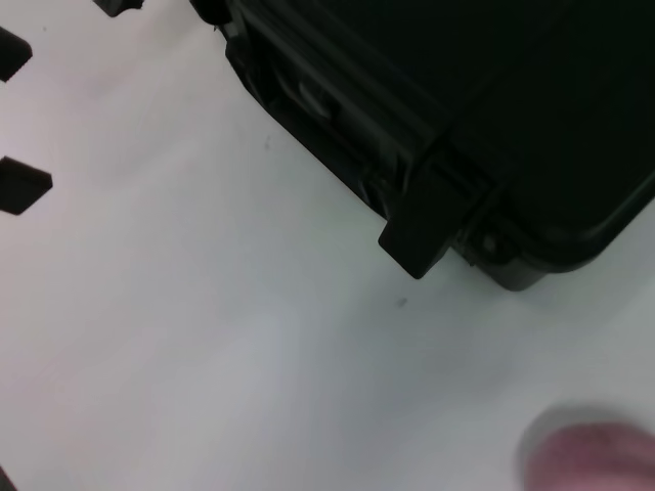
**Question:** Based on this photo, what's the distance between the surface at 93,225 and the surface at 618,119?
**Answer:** Roughly 27.2 centimeters in a straight line.

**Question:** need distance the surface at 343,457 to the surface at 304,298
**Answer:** Looks like 8.1 centimeters.

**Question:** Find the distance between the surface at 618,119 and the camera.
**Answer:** Close to 22.0 centimeters.

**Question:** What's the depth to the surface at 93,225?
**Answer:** Around 36.3 centimeters.

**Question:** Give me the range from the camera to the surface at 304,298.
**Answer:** Roughly 33.2 centimeters.

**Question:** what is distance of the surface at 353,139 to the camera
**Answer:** About 29.5 centimeters.

